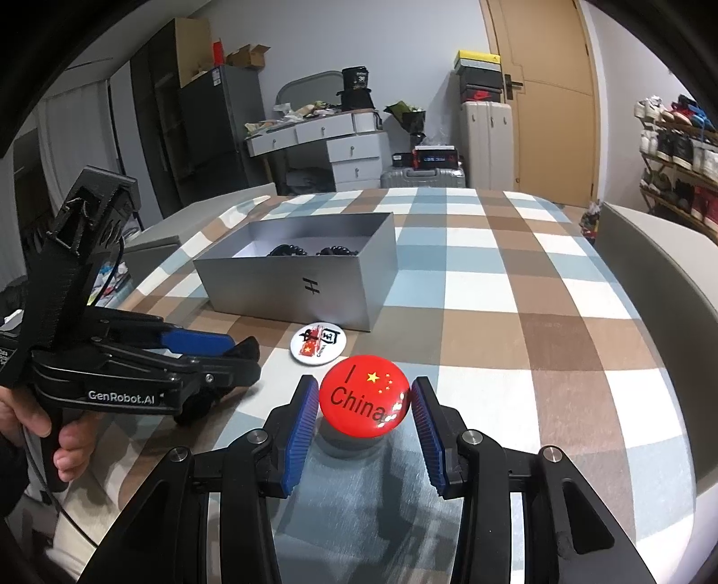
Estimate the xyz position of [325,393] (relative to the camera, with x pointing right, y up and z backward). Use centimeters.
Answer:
(-1.9, -3.7, -12.2)

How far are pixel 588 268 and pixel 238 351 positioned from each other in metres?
0.365

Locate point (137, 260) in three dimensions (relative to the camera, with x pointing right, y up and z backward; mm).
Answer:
(-630, 141, -560)

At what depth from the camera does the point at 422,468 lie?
4.85 inches

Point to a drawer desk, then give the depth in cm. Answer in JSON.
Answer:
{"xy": [332, 134], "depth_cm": 147.7}

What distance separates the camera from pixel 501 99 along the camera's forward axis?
116.3 centimetres

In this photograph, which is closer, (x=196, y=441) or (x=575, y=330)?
(x=196, y=441)

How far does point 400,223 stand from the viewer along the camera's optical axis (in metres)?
0.399

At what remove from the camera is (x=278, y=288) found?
21.6 cm

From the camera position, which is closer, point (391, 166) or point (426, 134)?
point (391, 166)

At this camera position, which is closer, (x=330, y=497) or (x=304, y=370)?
(x=330, y=497)

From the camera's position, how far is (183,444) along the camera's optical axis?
143 mm

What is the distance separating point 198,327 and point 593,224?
6.165 ft

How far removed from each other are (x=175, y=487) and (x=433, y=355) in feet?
0.552

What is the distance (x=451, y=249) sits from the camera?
1.012 ft

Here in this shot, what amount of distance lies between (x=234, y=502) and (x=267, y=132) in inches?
82.61

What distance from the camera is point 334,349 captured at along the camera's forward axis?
0.198 meters

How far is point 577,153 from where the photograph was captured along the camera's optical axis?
1433mm
